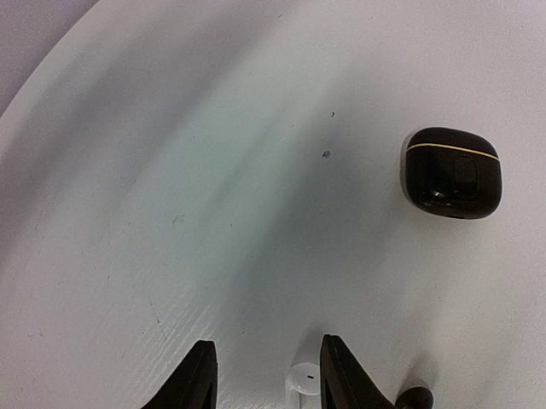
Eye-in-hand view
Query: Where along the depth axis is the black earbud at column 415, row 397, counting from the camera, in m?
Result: 0.105 meters
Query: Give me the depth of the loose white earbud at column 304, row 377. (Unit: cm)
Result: 12.4 centimeters
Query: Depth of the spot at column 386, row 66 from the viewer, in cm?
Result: 16.4 centimeters
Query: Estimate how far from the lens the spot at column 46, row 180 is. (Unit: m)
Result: 0.187 meters
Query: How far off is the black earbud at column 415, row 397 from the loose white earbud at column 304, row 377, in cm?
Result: 5.6 centimeters
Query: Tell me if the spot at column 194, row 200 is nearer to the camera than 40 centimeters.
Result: yes
